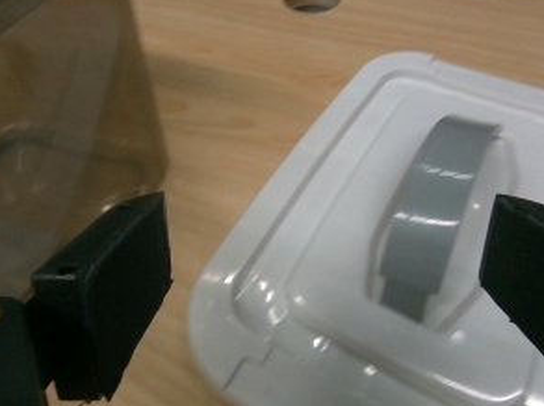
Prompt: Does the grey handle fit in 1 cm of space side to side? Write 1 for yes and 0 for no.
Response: 0

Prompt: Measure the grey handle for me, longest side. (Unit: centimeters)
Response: 9.1 cm end to end.

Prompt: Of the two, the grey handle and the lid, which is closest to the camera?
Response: Closer: the grey handle

